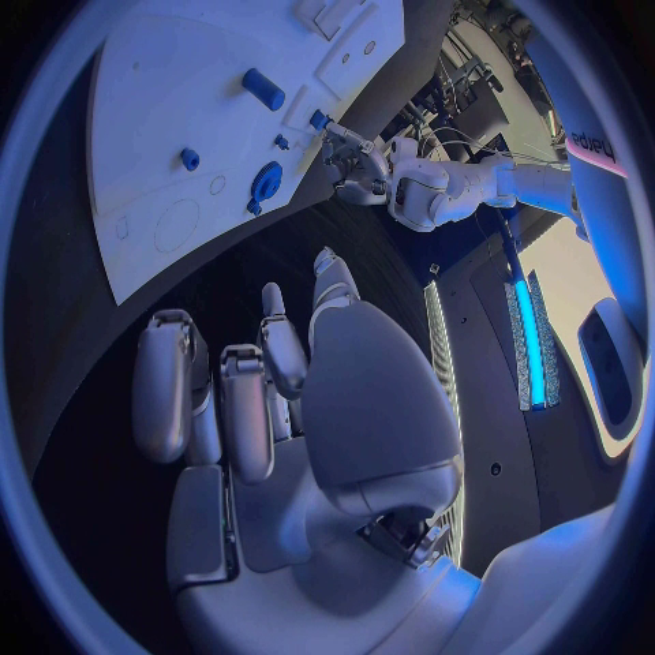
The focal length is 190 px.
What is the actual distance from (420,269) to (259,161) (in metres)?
2.815

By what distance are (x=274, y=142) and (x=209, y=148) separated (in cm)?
11.6

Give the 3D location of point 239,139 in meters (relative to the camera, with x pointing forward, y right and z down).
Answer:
(0.150, -0.091, -0.164)

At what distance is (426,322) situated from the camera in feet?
7.110

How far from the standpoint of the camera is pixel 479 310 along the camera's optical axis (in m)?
1.548

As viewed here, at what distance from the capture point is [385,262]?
1.929m

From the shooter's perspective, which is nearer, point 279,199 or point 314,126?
point 314,126

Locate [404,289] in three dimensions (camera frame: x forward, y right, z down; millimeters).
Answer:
(2019, 961, -343)

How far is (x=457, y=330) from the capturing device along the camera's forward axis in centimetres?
167.7

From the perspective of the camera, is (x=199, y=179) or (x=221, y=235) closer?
(x=199, y=179)

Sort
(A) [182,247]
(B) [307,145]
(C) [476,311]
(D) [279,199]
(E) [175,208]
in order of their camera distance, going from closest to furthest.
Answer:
(E) [175,208], (A) [182,247], (B) [307,145], (D) [279,199], (C) [476,311]

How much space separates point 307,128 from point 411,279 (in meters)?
2.550

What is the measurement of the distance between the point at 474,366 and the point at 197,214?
192.2 centimetres

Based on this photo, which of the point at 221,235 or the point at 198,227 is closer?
the point at 198,227

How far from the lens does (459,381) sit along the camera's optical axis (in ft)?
4.444

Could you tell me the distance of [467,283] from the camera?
6.272 ft

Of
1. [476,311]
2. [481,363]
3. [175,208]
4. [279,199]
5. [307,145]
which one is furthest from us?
[476,311]

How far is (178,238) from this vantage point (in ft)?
0.579

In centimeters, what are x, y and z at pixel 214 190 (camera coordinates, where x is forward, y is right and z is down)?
(18.0, -13.2, -13.4)

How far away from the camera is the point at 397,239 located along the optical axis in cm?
245.1

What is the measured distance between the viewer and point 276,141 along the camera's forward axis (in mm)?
204

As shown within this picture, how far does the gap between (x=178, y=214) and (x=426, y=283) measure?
2983 mm

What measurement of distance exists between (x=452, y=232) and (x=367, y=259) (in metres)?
1.737
